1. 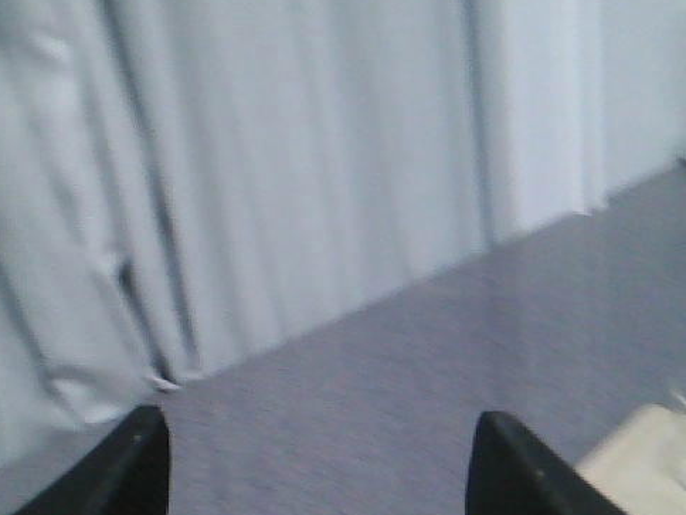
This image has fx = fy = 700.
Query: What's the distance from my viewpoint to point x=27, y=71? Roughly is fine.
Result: 20 inches
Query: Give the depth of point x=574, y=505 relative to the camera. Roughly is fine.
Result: 3 inches
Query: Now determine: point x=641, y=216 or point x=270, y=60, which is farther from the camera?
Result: point x=641, y=216
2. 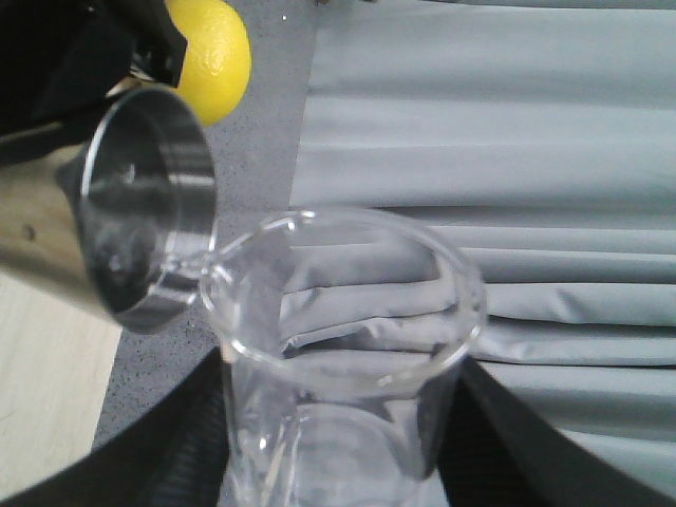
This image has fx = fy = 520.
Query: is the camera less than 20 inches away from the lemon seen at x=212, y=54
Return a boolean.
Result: true
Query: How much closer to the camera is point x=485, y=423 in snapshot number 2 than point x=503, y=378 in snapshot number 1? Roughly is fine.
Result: 21 inches
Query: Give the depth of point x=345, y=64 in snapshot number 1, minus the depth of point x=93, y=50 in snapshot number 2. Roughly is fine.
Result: 22 inches
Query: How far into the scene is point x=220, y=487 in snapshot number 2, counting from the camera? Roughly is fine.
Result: 4 inches
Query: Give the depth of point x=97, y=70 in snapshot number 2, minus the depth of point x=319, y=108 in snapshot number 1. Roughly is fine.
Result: -23 inches
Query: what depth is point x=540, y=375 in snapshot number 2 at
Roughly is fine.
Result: 22 inches
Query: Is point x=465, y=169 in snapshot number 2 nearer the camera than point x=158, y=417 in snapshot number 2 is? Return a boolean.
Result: false
